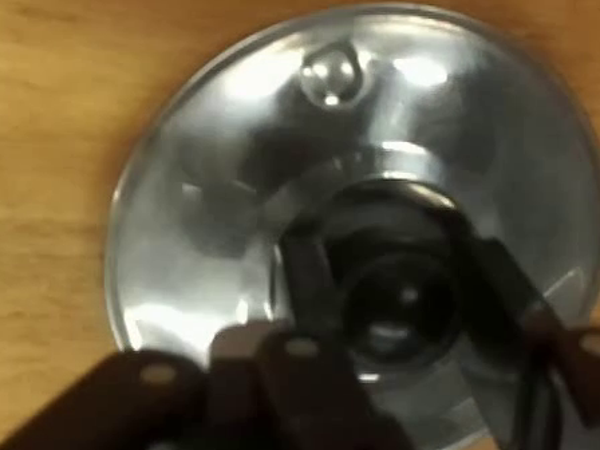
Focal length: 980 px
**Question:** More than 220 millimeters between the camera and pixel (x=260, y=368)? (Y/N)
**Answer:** N

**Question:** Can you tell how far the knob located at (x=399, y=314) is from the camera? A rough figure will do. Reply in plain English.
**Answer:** That's 165 millimeters.

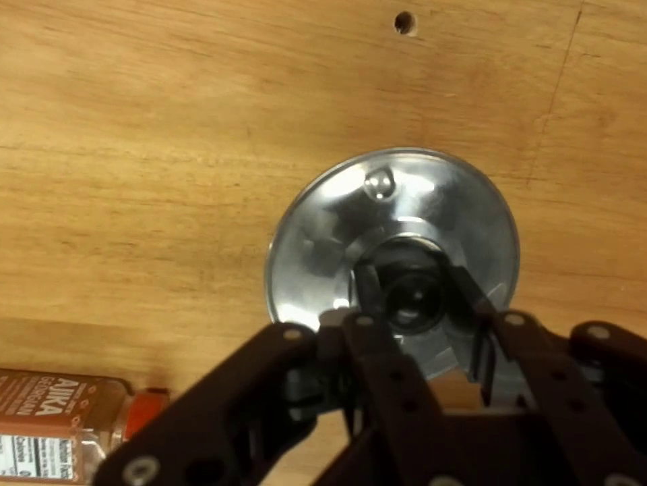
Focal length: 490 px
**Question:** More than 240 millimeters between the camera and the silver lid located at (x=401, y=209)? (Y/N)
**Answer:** N

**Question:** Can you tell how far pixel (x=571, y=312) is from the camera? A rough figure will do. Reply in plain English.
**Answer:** That's 291 millimeters.

